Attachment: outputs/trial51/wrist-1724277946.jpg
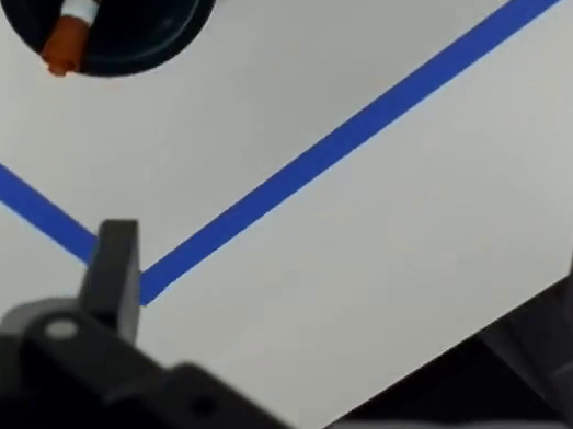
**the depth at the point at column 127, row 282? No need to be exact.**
13 cm.

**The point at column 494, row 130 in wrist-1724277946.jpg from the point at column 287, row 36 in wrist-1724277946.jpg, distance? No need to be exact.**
18 cm.

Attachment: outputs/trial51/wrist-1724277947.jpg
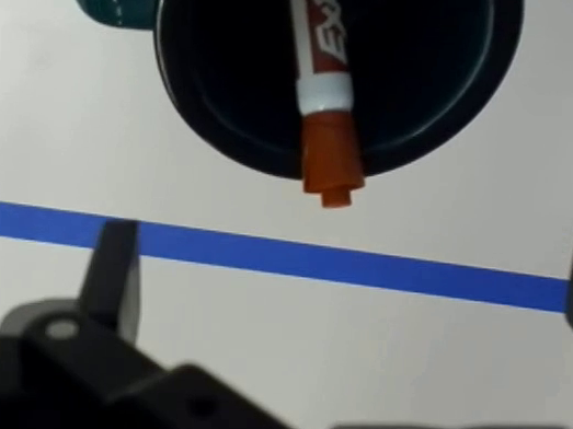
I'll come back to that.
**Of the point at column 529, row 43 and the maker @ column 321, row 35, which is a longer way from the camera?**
The point at column 529, row 43.

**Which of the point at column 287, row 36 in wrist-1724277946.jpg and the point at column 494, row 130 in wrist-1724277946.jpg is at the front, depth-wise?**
The point at column 287, row 36 in wrist-1724277946.jpg.

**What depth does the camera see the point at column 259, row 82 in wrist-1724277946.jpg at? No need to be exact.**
52 cm.

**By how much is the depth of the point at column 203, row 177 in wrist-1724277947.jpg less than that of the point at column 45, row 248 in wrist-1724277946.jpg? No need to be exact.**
19 cm.

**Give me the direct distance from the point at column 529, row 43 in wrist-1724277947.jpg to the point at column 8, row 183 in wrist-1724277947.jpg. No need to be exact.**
24 cm.

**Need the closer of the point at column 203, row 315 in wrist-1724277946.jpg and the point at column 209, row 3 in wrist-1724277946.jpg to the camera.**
The point at column 209, row 3 in wrist-1724277946.jpg.

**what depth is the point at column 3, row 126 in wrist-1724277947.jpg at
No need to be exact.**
35 cm.

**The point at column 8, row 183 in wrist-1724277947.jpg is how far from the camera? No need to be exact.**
37 cm.

